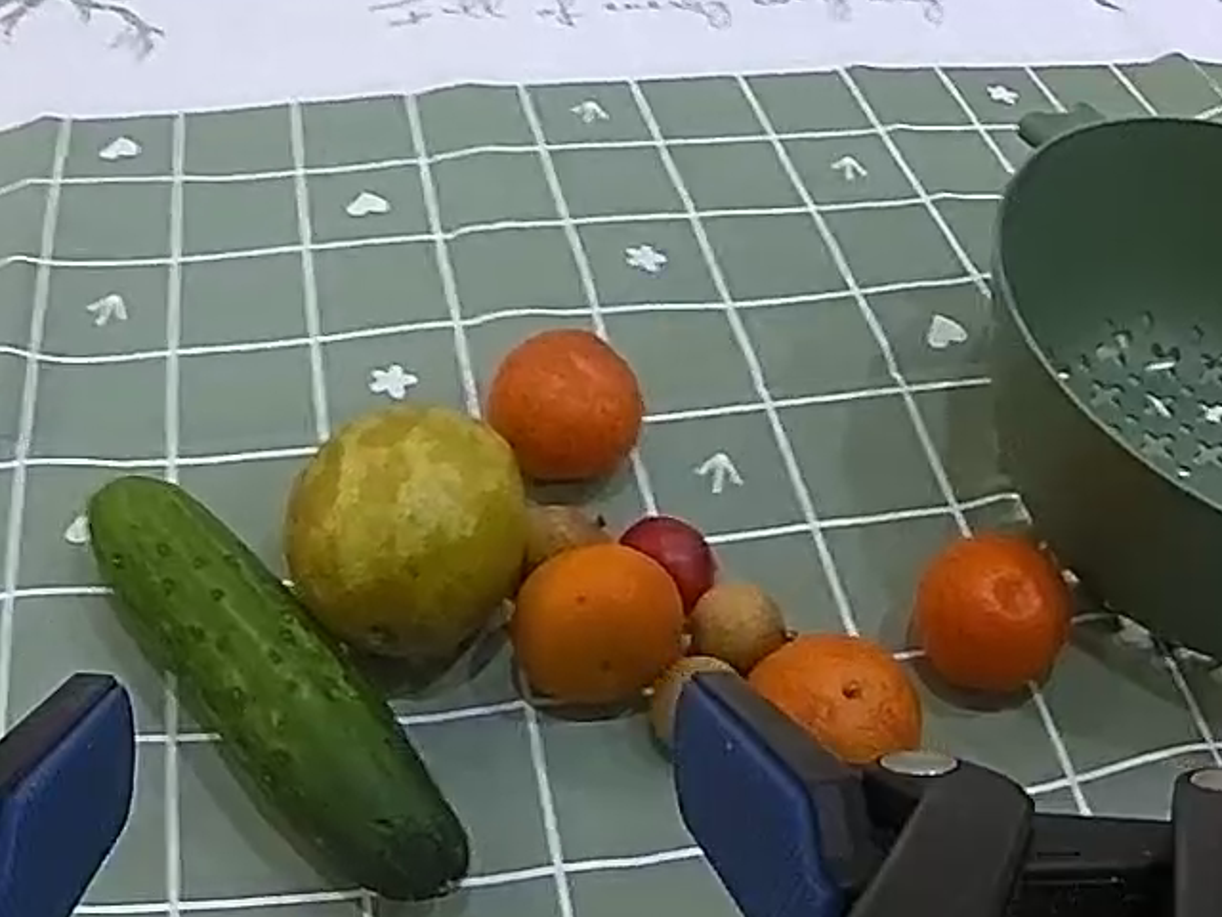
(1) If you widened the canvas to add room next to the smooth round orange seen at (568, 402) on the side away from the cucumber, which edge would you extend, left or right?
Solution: Right.
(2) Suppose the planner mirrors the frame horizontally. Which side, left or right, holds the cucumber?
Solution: Right.
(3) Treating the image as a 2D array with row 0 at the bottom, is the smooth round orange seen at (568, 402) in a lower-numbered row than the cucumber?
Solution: No.
